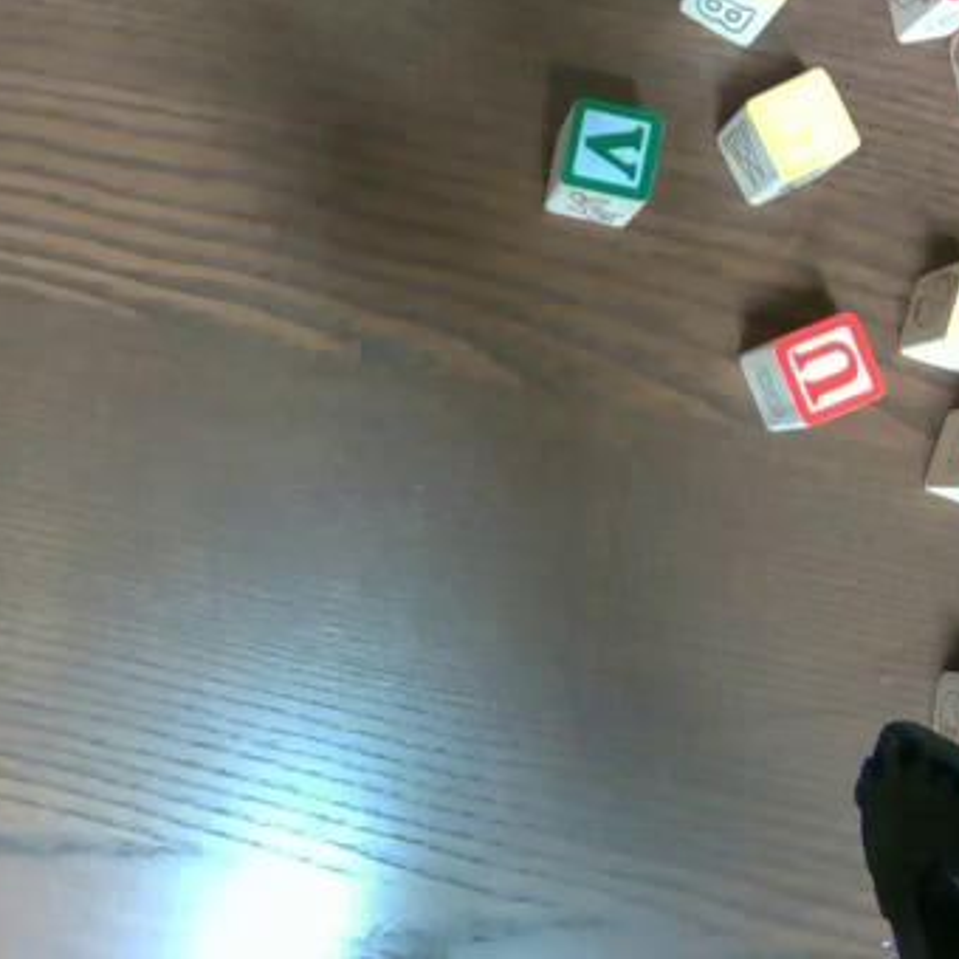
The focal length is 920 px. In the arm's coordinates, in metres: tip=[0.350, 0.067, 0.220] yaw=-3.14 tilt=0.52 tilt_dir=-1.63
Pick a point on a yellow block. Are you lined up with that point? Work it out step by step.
Yellow block: at (796, 111)
Where the gripper would land: (385, 589)
Gap right in the image ≈ 0.133 m
Gap up in the image ≈ 0.160 m
Image right, in the arm's axes = (cos(yaw), sin(yaw)) = (cos(-3.14), sin(-3.14)) = (-1.000, -0.002)
Image up, in the arm's axes = (-sin(yaw), cos(yaw)) = (0.002, -1.000)
Move = gap right × image right + gap up × image up = 0.133 × (-1.000, -0.002) + 0.160 × (0.002, -1.000) = (-0.133, -0.160) m
Goal = tip + move = (0.350, 0.067) + (-0.133, -0.160) = (0.217, -0.093) m
Length of the move = √((-0.133)² + (-0.160)²) = 0.208 m
Lined up (within 0.02 m)? 0.208 ≥ 0.02, so no
